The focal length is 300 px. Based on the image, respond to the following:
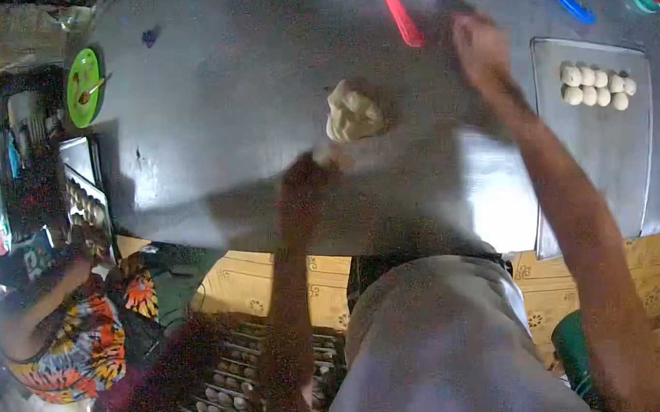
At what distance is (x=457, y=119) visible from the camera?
18.00 inches

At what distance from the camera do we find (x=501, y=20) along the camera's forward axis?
377mm

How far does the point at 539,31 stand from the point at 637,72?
10.37 inches

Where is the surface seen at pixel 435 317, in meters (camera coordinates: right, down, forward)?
(0.149, 0.168, 0.396)

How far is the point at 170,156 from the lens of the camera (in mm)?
621

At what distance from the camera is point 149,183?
0.659 m

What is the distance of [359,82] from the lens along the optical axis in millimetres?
468

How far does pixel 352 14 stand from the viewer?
0.437 metres

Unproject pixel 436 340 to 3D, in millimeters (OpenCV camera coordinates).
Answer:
(137, 188, 356)

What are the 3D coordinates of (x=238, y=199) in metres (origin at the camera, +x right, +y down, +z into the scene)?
(-0.194, -0.012, 0.604)

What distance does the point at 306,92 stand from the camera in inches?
19.53

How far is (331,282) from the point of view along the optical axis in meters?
1.622

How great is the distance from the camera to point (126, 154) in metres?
0.655
